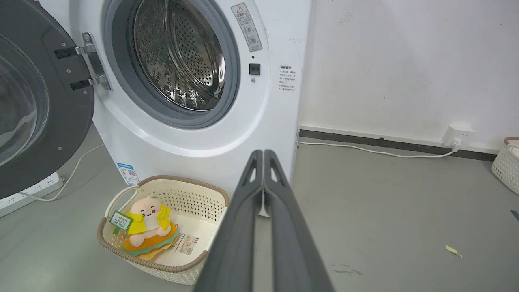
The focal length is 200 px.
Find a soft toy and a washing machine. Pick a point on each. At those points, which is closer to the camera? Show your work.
Soft toy: pixel (152, 230), depth ≈ 52.4 cm
Washing machine: pixel (105, 48), depth ≈ 45.9 cm
Comparison: 45.9 < 52.4
Answer: washing machine
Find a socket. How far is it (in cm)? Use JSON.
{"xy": [456, 132], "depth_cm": 80.2}
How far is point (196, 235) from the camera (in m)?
0.607
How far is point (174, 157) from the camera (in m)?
0.576
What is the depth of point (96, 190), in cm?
77.5
